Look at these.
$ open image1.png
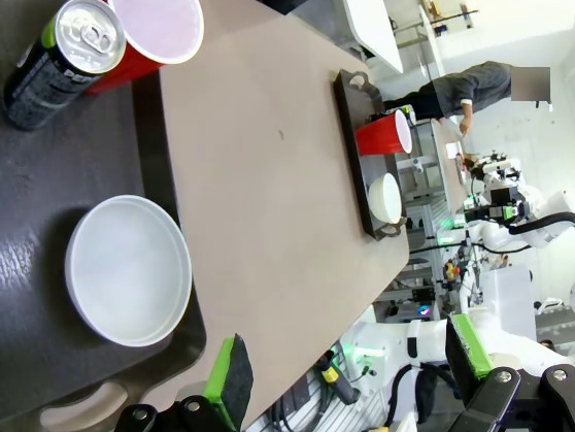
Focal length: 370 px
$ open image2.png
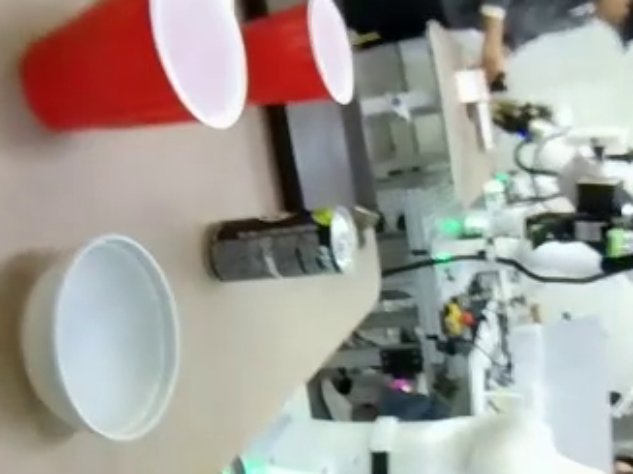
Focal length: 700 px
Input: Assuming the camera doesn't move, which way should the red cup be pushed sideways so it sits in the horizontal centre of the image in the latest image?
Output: Right.
